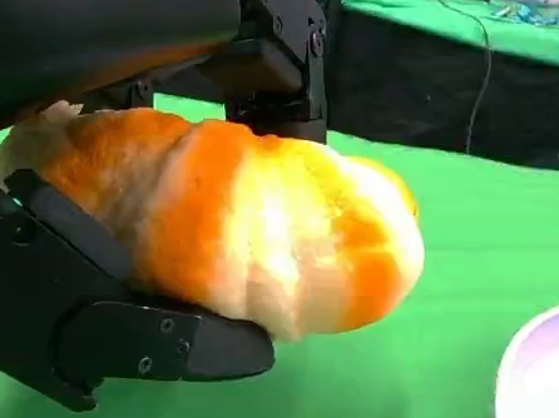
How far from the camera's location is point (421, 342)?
220 mm

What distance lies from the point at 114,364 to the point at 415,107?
2.301ft

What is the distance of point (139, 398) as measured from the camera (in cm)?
17.1

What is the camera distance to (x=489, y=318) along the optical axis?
243 mm

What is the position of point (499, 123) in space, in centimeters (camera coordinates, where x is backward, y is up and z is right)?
(-72.6, 12.6, 31.8)

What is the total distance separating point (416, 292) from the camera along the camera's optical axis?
10.01 inches

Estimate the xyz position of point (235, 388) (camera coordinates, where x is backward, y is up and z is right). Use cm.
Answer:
(-18.2, -6.5, -1.6)

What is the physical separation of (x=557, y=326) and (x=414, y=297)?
0.07m

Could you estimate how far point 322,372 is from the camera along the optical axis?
0.643 feet

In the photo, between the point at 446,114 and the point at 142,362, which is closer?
the point at 142,362

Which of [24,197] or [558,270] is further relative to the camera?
[558,270]

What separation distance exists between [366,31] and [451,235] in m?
0.47

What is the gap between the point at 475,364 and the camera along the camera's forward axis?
0.696ft

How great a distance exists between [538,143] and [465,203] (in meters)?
0.47

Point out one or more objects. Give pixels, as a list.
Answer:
- bread (231, 224)

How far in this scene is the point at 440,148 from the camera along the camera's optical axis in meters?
0.75

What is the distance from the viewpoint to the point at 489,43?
669 mm

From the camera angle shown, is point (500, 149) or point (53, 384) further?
point (500, 149)
